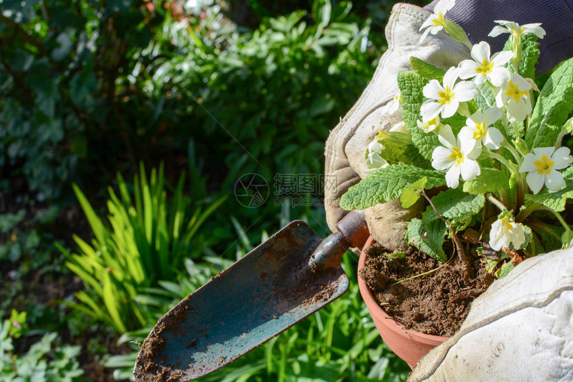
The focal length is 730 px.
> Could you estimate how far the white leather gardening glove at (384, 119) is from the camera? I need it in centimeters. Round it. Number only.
50
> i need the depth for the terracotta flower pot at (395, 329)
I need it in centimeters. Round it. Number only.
45
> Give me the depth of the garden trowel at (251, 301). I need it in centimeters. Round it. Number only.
53
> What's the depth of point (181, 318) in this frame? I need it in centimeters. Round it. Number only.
52
